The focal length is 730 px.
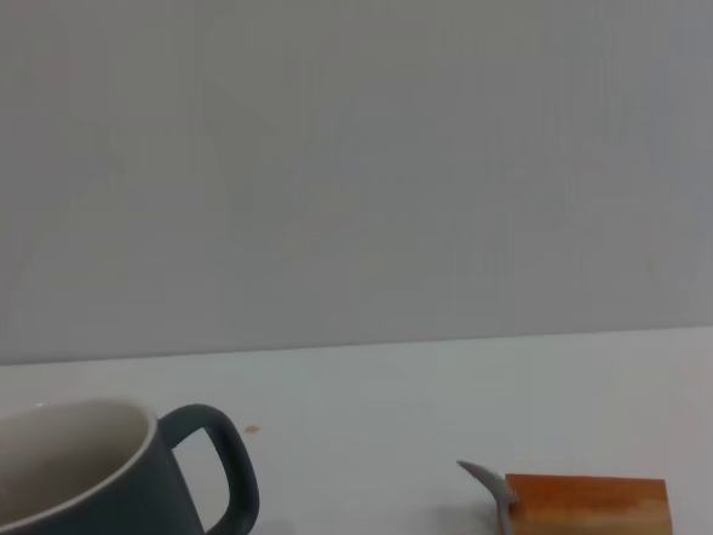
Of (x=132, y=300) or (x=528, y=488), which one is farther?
(x=132, y=300)

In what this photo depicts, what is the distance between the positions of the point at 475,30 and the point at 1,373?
1.341 feet

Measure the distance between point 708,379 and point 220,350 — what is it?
314 mm

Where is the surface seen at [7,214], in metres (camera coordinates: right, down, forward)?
(-0.239, -0.036, 0.511)

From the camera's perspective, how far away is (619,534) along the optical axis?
27.0 centimetres

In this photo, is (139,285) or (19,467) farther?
(139,285)

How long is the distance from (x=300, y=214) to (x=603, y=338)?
0.210 m

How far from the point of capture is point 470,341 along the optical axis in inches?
19.26

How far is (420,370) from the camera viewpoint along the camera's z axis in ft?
1.490

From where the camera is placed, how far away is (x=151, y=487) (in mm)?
217

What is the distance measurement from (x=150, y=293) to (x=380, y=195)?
0.179 meters

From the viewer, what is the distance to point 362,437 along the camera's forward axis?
0.383 m

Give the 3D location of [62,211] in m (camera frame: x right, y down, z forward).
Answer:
(-0.199, -0.038, 0.504)

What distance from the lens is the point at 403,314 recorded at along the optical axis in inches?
19.41

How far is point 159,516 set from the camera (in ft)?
0.716

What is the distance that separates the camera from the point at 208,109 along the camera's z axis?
462mm

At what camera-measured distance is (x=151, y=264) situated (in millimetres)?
508

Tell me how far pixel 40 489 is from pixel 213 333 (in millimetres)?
272

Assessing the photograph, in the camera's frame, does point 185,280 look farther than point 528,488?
Yes

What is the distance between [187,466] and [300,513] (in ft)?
0.267

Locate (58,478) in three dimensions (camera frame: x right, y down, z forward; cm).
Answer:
(-10.1, 7.2, 25.3)
